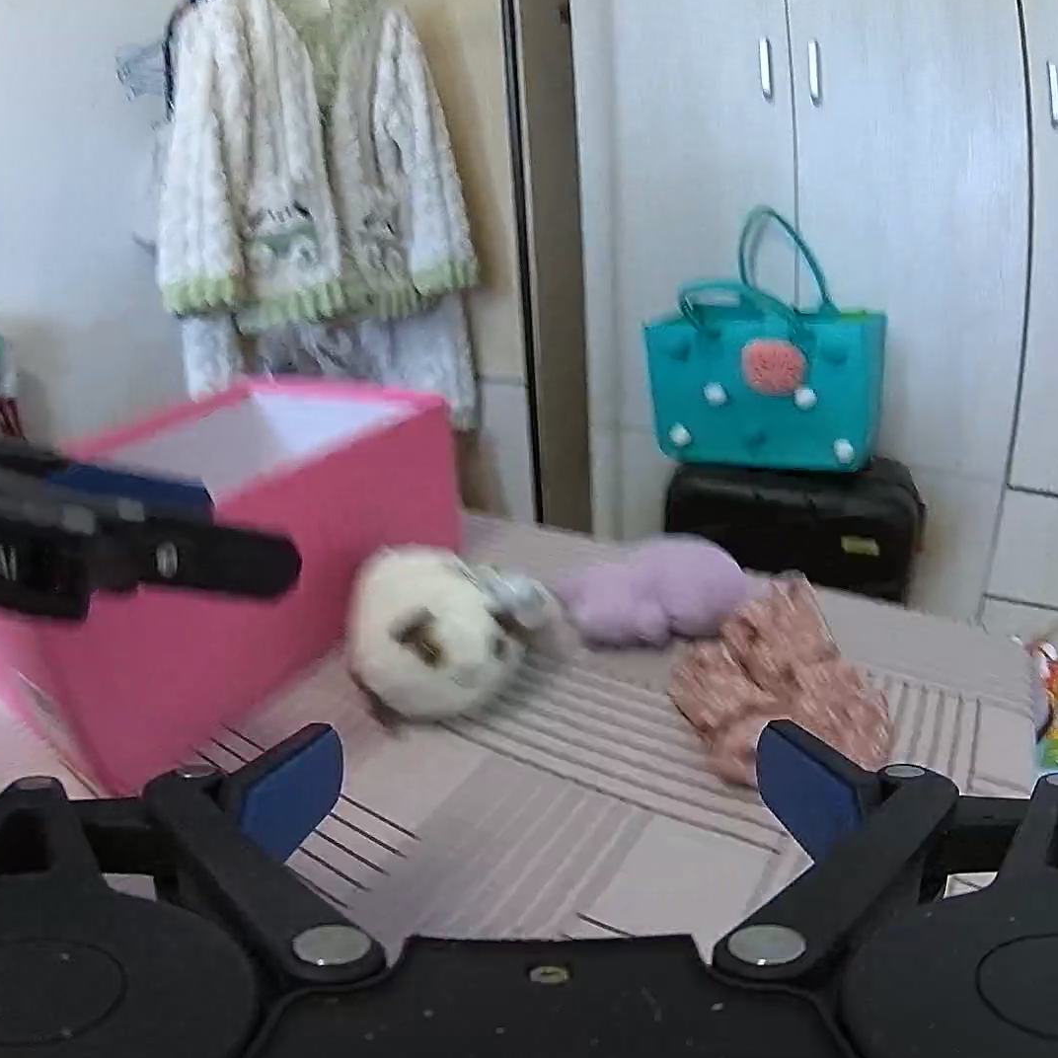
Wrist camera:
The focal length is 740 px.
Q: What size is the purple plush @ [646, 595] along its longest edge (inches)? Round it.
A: I'd say 4in.
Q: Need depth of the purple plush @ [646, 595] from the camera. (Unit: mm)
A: 383mm from the camera.
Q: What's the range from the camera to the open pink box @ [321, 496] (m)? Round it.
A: Somewhere near 0.37m.
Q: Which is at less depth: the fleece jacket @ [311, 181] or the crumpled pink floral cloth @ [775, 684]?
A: The crumpled pink floral cloth sits closer.
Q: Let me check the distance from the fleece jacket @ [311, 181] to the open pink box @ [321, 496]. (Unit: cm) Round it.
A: It comes to 93cm.
